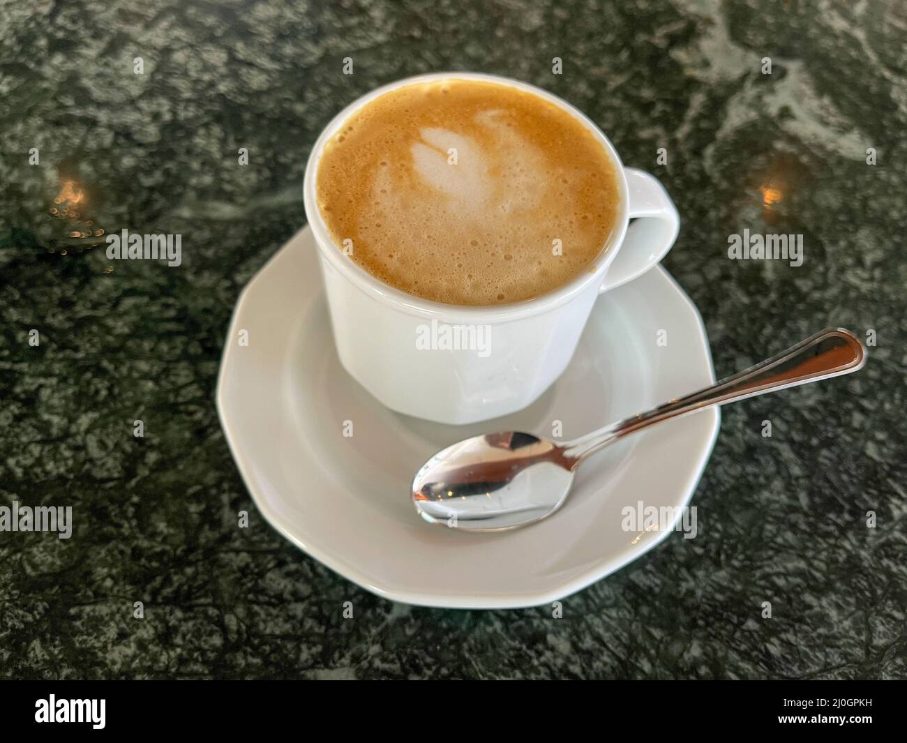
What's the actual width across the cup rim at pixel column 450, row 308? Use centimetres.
It measures about 8.0 centimetres.
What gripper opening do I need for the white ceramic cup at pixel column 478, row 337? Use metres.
Probably around 0.091 metres.
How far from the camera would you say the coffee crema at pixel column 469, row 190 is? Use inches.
Approximately 11.5 inches.
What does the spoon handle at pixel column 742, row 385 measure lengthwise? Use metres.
0.087 metres.
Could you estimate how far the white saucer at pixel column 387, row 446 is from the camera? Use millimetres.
That's 311 millimetres.
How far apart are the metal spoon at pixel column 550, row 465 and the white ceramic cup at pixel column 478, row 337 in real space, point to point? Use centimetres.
I'd say 4.8 centimetres.
